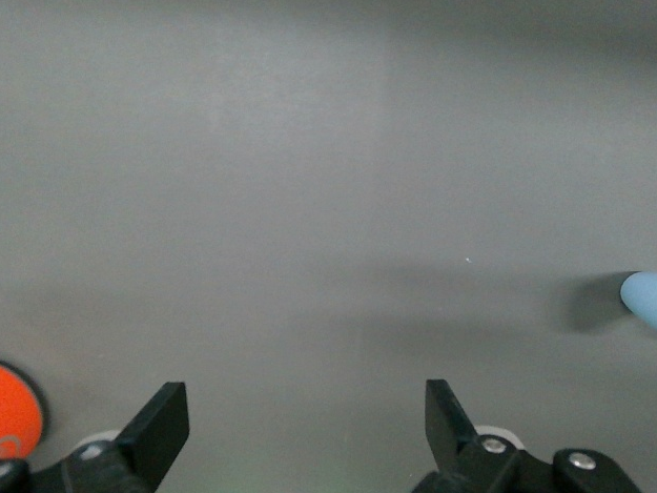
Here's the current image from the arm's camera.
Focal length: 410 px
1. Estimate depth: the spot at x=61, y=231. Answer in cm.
The camera is 57.0 cm from the spot at x=61, y=231.
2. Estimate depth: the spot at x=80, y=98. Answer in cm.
The camera is 53.3 cm from the spot at x=80, y=98.
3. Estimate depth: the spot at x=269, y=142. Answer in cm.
The camera is 53.2 cm from the spot at x=269, y=142.
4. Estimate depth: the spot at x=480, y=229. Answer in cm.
The camera is 54.1 cm from the spot at x=480, y=229.
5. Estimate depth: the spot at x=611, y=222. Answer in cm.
The camera is 53.0 cm from the spot at x=611, y=222.
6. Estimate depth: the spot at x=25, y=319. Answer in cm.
The camera is 59.8 cm from the spot at x=25, y=319.
